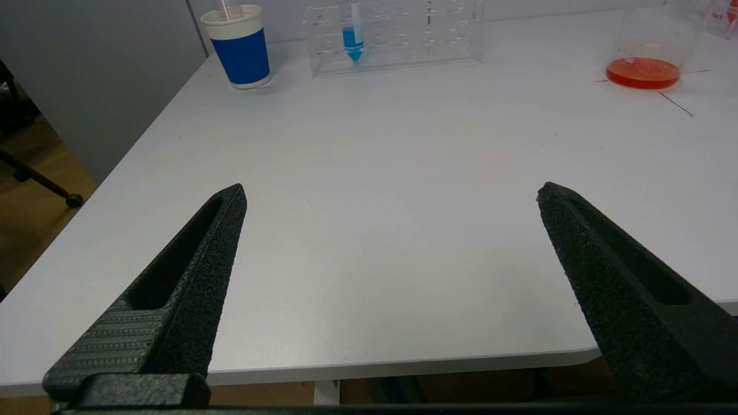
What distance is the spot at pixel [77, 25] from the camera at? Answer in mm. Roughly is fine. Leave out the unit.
709
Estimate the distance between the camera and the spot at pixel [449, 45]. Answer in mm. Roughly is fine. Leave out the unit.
569
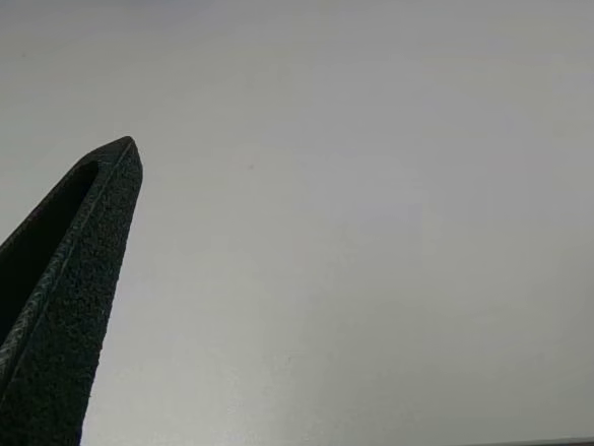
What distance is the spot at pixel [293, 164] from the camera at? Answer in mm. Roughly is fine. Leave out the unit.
330
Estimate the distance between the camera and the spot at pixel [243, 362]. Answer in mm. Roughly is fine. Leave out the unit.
254
